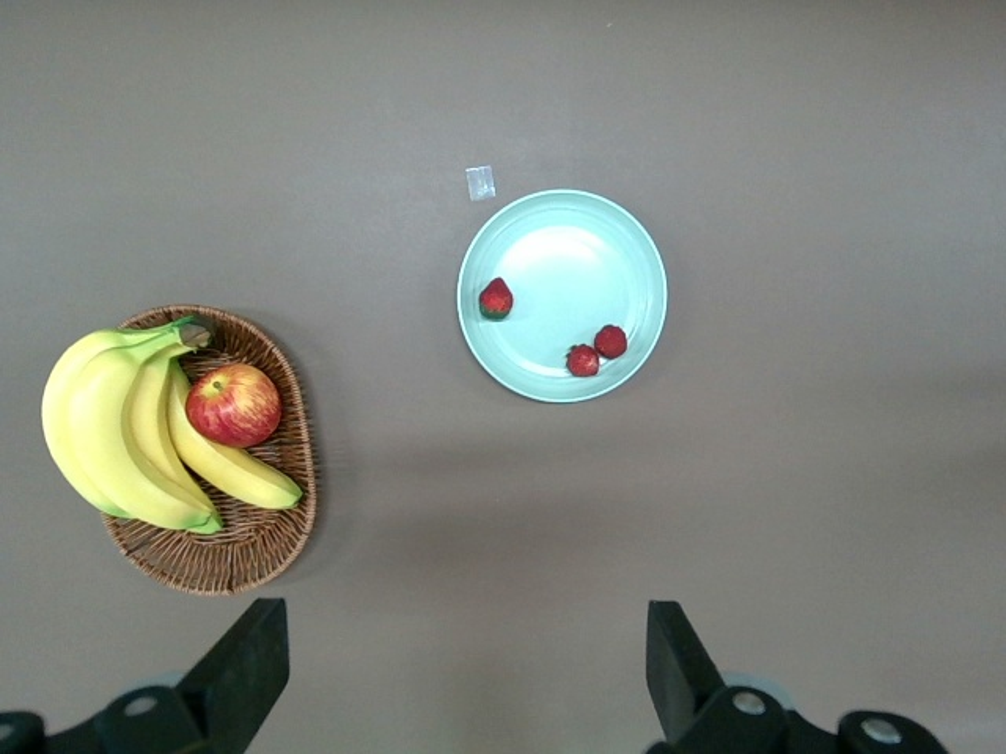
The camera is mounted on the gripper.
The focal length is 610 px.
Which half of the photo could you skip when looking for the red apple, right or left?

right

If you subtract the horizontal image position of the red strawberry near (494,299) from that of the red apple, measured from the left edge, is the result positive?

no

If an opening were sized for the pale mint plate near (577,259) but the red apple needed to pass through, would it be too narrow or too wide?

too wide

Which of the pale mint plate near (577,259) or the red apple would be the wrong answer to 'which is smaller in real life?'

the pale mint plate

